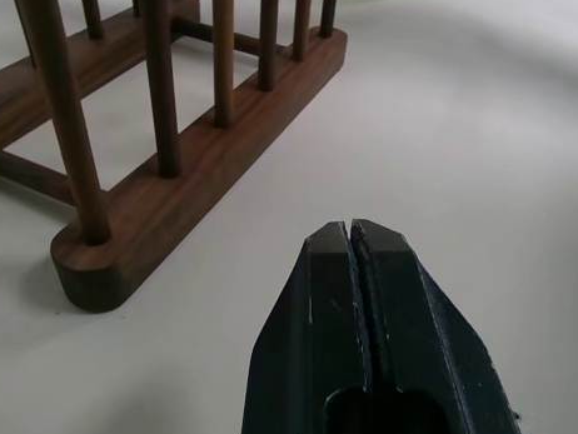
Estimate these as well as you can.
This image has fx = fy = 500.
[request] Quick one: depth of pixel (385, 159) in centimetres?
[reply] 23 cm
[request] Quick one: depth of pixel (328, 61) in centimetres?
[reply] 27 cm
[request] Quick one: depth of pixel (34, 164) in centimetres?
[reply] 19 cm
[request] Quick one: depth of pixel (476, 362) in centimetres?
[reply] 7 cm
[request] Quick one: depth of pixel (305, 165) in centimetres?
[reply] 22 cm
[request] Quick one: depth of pixel (96, 302) in centimetres?
[reply] 16 cm
